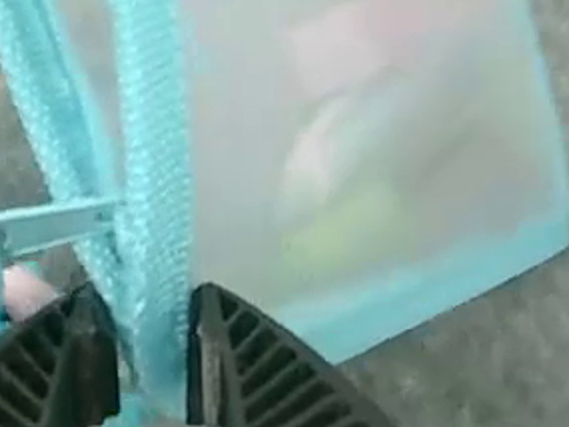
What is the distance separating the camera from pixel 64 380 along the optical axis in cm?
10.9

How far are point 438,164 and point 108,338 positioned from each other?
172 mm

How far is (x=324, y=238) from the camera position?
25.6cm

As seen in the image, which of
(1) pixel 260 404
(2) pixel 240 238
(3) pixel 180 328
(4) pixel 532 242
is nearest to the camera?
(1) pixel 260 404

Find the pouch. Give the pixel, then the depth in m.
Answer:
(458,172), 0.277 m

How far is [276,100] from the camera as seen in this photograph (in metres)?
0.264

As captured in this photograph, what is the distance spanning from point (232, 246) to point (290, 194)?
0.023 meters

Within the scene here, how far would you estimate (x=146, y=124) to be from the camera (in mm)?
124

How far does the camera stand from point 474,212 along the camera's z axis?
279 mm

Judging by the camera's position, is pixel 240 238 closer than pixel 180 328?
No

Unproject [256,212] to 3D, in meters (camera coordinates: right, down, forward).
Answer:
(-0.008, 0.000, 0.253)

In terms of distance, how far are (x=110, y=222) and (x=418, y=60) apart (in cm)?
16.7

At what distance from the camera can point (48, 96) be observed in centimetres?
13.5

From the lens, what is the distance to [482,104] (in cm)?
28.7

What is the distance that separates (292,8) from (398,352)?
0.350ft

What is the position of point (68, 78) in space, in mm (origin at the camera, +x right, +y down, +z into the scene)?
(-33, -21, 136)

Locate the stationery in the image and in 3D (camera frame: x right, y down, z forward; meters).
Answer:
[348, 30], at (0.019, -0.055, 0.270)

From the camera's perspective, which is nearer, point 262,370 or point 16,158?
point 262,370

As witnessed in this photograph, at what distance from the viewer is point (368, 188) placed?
265mm
